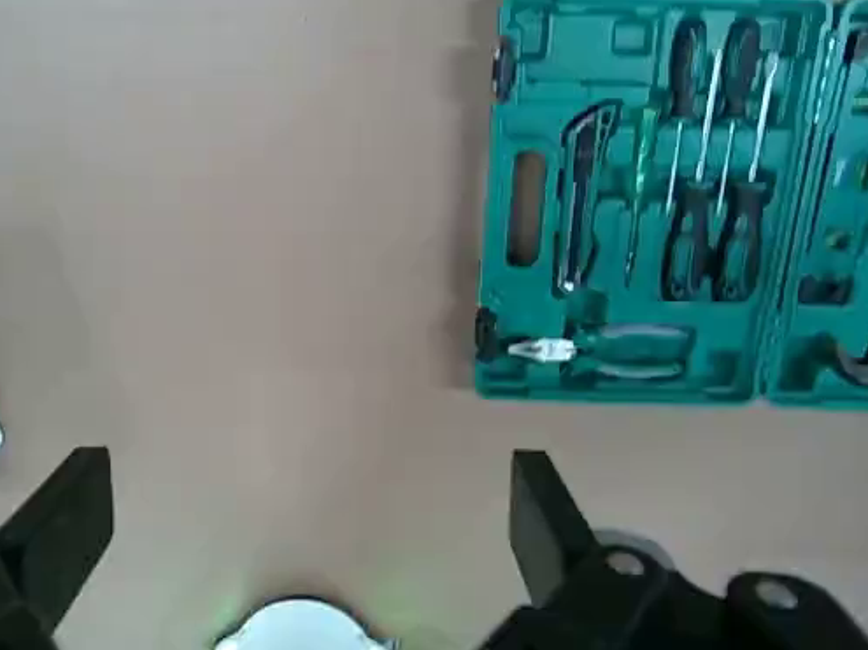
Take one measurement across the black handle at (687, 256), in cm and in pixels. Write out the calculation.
Physical size ≈ 10.1 cm
Endpoints: (678, 301), (703, 188)
Apparent size = √((703 - 678)² + (301 - 188)²) = 116 px
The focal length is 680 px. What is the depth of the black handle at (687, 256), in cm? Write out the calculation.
Distance from the camera = focal length · physical size / apparent size = 680 · 10.1 / 116 = 59.2 cm
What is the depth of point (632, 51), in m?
0.554
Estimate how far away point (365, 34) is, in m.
0.565
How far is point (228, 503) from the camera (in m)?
0.689
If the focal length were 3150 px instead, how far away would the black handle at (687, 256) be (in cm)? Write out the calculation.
Distance from the camera = focal length · physical size / apparent size = 3150 · 10.1 / 116 = 274.3 cm
